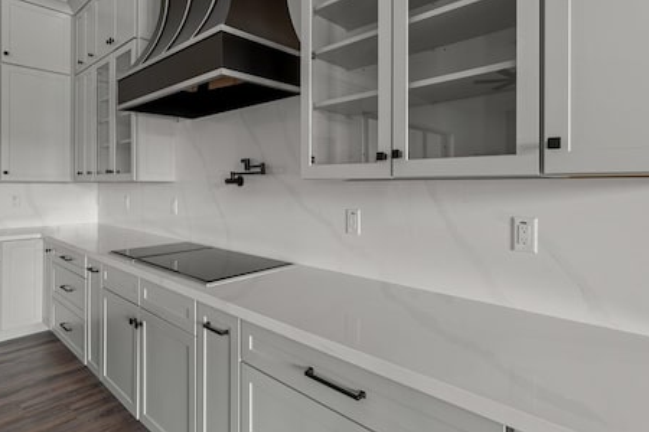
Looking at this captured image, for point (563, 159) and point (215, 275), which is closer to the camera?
point (563, 159)

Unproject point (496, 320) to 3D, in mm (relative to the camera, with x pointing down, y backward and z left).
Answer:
(306, -1201, -512)

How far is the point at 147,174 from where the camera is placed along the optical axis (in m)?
2.66

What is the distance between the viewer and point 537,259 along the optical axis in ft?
4.06

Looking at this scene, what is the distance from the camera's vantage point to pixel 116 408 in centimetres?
229

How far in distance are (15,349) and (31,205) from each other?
123 cm

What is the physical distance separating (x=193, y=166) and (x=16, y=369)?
178 centimetres

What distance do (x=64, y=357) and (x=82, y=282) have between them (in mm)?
743

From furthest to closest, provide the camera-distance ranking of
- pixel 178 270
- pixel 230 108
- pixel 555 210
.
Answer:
pixel 230 108 → pixel 178 270 → pixel 555 210

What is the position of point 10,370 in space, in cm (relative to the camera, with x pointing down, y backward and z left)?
(100, -271, 205)

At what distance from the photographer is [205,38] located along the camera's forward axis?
156cm

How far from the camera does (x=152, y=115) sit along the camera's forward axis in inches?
103

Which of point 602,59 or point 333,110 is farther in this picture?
point 333,110

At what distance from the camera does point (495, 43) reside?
40.7 inches

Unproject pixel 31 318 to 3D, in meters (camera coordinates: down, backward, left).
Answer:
(0.79, -3.21, 2.29)

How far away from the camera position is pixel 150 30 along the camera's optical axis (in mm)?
2478

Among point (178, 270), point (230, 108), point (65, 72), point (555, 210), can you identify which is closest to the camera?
point (555, 210)

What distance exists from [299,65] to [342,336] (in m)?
1.17

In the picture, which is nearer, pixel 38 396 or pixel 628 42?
pixel 628 42

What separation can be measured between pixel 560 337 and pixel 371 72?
37.4 inches

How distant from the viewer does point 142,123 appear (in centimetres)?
262

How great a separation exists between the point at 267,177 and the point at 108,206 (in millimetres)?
2341

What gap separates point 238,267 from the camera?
1877 mm
